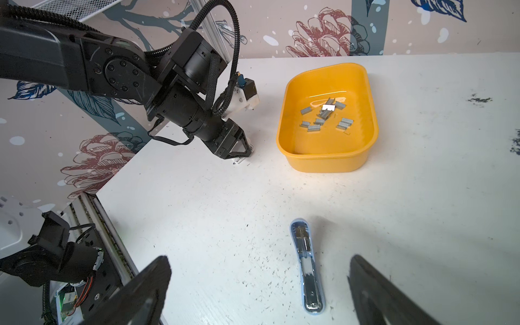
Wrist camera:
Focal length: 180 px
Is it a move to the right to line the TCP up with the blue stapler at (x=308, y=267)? yes
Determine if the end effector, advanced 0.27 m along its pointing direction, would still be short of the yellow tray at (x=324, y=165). no
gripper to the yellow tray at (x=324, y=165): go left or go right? right
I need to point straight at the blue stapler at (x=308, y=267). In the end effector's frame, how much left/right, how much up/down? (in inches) right by 2.8, down by 6.2
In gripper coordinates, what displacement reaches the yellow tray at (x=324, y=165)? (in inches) right by 4.4, down by 2.3, forward by 8.2
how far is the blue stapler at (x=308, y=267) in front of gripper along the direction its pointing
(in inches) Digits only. 4.2
